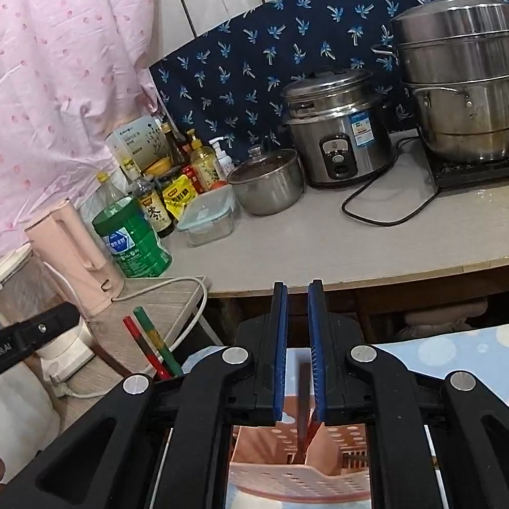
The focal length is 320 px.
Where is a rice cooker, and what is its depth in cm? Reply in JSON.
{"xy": [334, 119], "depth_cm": 69.0}
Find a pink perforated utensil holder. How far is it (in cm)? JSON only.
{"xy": [325, 483], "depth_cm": 19.7}
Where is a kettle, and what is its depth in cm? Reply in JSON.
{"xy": [61, 240], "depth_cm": 51.8}
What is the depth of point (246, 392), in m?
0.068
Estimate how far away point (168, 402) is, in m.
0.064
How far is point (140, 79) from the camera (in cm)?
96.3
